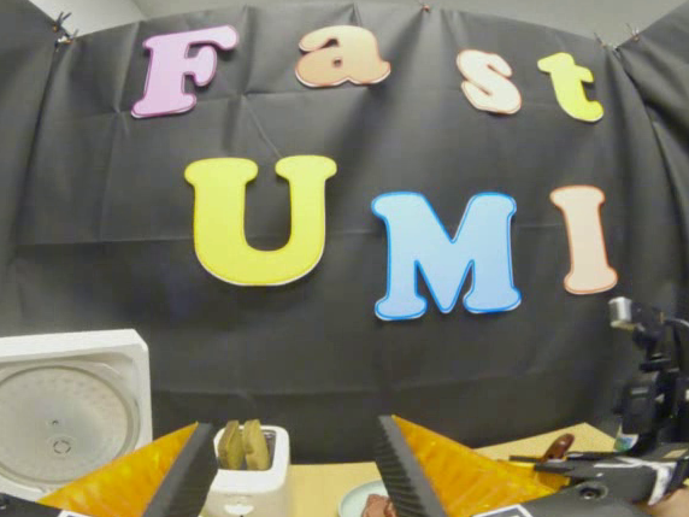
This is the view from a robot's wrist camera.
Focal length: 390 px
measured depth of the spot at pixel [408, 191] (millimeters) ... 878
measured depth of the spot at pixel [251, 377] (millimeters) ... 829
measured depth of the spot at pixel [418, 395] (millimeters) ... 867
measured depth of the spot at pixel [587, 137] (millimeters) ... 880
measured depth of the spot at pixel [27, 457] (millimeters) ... 271
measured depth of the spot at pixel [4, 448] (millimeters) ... 245
